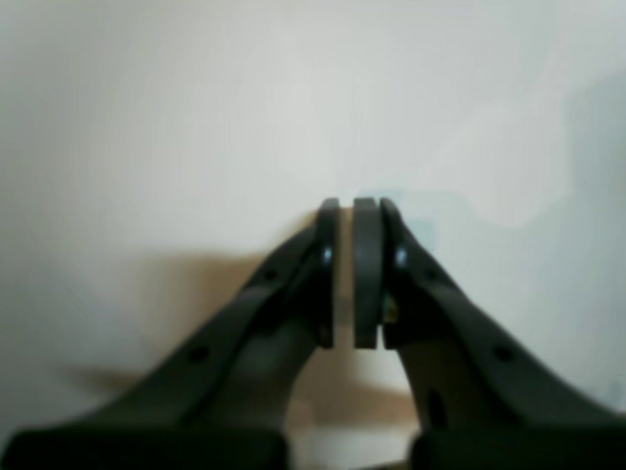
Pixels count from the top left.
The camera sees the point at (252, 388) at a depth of 7.0 centimetres.
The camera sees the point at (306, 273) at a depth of 8.8 centimetres.
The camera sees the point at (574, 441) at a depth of 3.8 centimetres.
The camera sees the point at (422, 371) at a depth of 8.1 centimetres.
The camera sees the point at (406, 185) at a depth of 12.6 centimetres.
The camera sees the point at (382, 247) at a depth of 9.6 centimetres.
